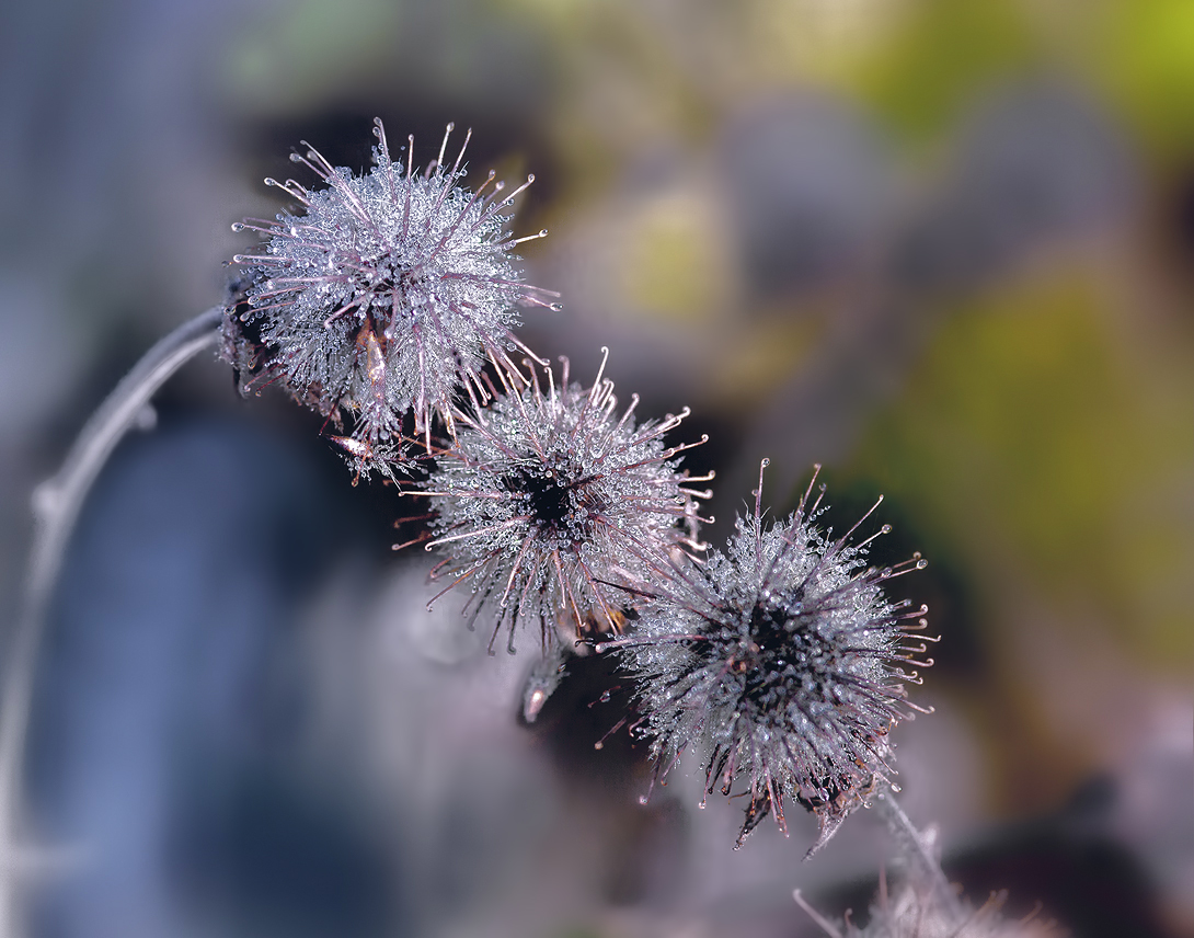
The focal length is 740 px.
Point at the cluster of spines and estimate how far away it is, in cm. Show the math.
Location: (571, 491)
Endpoints: (266, 181), (887, 778)
Span in the image = sqrt((887 - 266)^2 + (778 - 181)^2) = 861 px
True span: about 4.8 cm
Distance from the camera = focal length * true span / span in the image = 740 * 4.8 / 861 = 4.1 cm
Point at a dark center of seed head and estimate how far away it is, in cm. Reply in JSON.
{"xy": [780, 651], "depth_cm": 3.8}
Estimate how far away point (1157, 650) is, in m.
0.053
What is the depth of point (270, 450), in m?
0.050
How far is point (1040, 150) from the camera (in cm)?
5.4
